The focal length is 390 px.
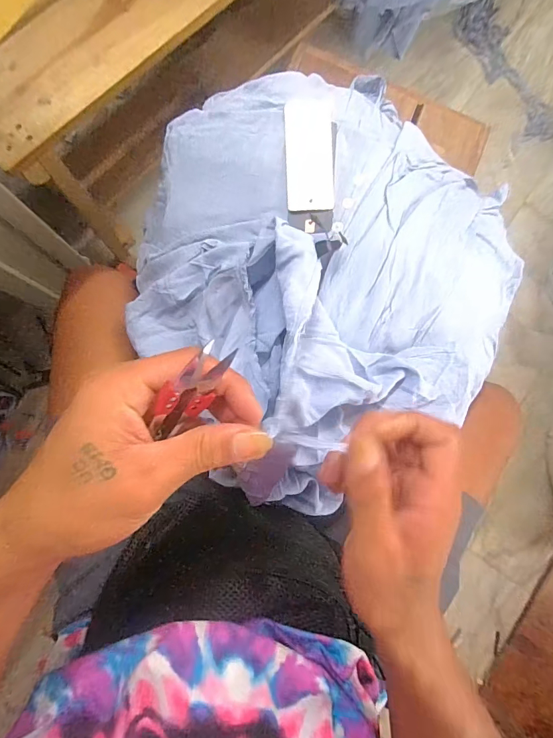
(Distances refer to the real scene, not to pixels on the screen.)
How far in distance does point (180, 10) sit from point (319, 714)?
83.6cm

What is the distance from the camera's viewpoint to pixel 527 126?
1.075 m

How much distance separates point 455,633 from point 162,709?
1005mm

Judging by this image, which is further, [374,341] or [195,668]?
[374,341]

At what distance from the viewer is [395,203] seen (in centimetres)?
39.9

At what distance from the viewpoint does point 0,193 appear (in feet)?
1.536

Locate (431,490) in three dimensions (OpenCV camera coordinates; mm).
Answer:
(87, 68, 217)

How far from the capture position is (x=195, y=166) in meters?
0.417

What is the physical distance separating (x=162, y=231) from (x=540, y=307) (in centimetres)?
105.7

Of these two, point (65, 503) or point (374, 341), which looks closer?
point (65, 503)

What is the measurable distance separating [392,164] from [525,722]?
128.9 cm

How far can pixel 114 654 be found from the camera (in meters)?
0.301

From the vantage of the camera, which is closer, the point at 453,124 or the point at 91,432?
the point at 91,432

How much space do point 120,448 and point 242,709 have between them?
0.664 feet

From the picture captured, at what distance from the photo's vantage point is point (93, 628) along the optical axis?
0.353m

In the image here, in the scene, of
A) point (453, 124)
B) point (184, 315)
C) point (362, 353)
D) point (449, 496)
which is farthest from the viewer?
point (453, 124)

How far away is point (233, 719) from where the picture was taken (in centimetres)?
24.9

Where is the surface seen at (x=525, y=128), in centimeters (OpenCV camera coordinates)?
(69.8, -67.4, 107.7)

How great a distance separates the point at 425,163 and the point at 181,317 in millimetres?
328

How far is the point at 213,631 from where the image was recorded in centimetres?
29.0

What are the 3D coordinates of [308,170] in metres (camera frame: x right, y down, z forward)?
(0.033, -0.202, 0.389)

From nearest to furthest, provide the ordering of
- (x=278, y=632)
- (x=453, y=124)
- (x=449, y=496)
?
(x=449, y=496), (x=278, y=632), (x=453, y=124)

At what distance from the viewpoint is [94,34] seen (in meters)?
0.541
